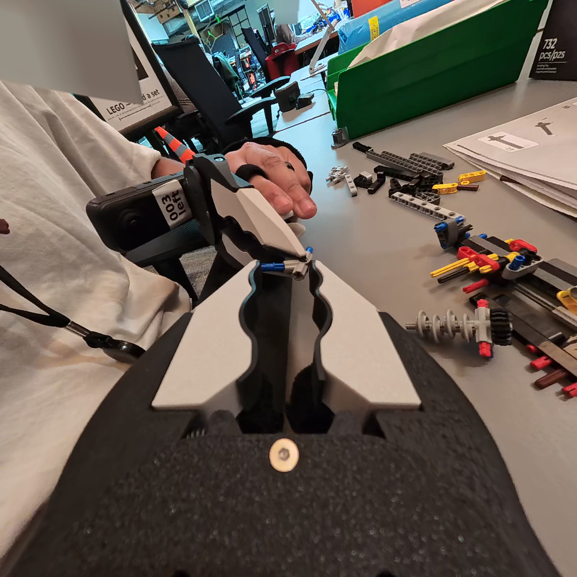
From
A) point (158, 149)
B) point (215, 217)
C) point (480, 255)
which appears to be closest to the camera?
point (480, 255)

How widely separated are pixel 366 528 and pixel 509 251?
218mm

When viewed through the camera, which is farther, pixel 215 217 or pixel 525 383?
pixel 215 217

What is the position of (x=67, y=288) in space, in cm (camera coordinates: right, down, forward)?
(-20.4, 0.0, 22.3)

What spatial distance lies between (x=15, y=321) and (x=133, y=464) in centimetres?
21.5

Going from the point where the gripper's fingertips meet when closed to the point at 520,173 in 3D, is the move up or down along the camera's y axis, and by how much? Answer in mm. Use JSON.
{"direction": "up", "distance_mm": 92}

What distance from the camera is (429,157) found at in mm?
309

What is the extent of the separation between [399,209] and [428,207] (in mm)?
32

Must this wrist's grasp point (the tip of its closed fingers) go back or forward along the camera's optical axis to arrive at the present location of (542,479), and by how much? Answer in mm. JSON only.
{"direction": "back", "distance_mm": 43}

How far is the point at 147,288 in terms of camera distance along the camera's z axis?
11.60 inches

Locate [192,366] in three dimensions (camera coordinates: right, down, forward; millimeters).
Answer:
(-29, 23, 73)

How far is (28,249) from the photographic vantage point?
20.1 cm

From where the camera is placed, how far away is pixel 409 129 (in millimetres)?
400

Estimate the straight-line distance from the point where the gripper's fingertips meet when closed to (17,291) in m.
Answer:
0.206

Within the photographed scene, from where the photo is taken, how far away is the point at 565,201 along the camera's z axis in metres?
0.191

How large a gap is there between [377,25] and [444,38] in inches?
31.10

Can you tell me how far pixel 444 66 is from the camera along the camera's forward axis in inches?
14.40

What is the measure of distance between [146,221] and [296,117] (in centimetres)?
66.0

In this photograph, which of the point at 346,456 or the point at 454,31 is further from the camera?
the point at 454,31

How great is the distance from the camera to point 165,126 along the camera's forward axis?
105.39 inches

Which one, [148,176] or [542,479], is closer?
[542,479]

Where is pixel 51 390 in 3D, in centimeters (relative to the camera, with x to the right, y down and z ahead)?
(-18.0, 7.7, 18.4)

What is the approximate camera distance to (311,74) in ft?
3.690

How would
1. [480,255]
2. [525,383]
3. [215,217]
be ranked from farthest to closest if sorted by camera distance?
[215,217]
[480,255]
[525,383]

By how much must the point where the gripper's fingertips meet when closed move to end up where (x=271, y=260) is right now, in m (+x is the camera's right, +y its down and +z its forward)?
(-0.010, -0.004, 0.010)

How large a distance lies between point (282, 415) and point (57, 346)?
0.194 meters

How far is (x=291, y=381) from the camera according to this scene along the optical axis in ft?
0.586
